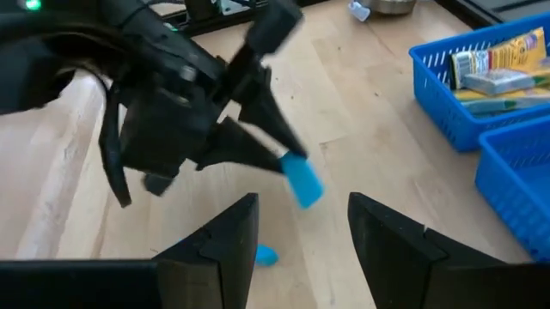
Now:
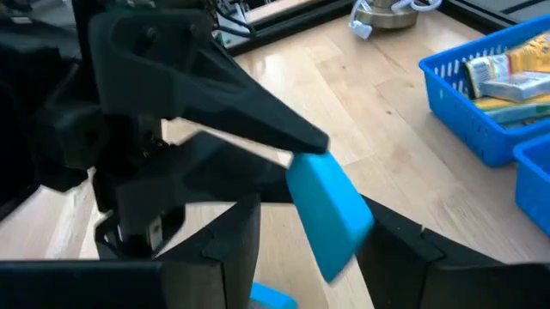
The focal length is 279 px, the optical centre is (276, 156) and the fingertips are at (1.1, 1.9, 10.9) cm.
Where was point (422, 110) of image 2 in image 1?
[407, 95]
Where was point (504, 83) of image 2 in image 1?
[481, 77]
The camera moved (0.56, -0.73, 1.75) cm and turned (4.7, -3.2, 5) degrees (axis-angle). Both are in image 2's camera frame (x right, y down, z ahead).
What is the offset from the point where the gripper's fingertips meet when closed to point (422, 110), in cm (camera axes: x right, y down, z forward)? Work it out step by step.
In image 1: (407, 95)
Lens distortion: small
Corrected for the turn = (407, 95) rotated by (-4.7, 3.2, -5) degrees = (419, 105)
Disparity in y = 105 − 110 = -5 px, too small to triangulate
Estimated depth ≈ 29.6 cm
Right of the camera ≈ 15.6 cm
Down from the camera ≈ -5.0 cm
Offset = (right, down, depth) − fingertips = (15.6, -5.0, 29.6) − (1.1, 1.9, 10.9) = (14.5, -6.9, 18.7) cm
Would the fingertips close on that exact spot? no
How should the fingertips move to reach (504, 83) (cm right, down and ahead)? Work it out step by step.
In image 1: (481, 77)
Lens distortion: small
Corrected for the turn = (481, 77) rotated by (-4.7, 3.2, -5) degrees = (494, 80)
Disparity in x = 494 − 504 = -10 px
Pixels from centre = 494 − 276 = 218 px
Depth = (focal length × move right − pixels from centre × move ahead) / disparity = (279 × 0.56 − 218 × 1.75) / (-10) = (156.24 − 381.5) / (-10) = -225.26 / (-10) = 22.5 cm
Right of the camera ≈ 18.6 cm
Down from the camera ≈ -6.0 cm
Offset = (right, down, depth) − fingertips = (18.6, -6.0, 22.5) − (1.1, 1.9, 10.9) = (17.5, -7.9, 11.6) cm
Would the fingertips close on that exact spot? no
